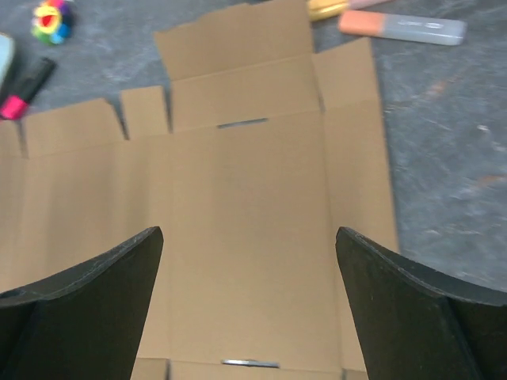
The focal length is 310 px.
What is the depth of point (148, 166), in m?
0.383
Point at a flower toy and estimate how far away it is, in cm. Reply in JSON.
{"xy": [53, 17], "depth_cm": 45.2}
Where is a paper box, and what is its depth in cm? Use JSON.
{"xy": [250, 198], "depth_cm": 33.8}
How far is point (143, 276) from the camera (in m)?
0.126
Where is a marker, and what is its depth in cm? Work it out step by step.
Location: (14, 107)
Edges: (18, 82), (36, 95)
Apparent size = √((36 - 18)² + (95 - 82)²) = 22 px
Real size ≈ 3.1 cm
Depth = focal length · real size / apparent size = 310 · 3.1 / 22 = 43.7 cm
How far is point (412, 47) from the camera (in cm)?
31.5
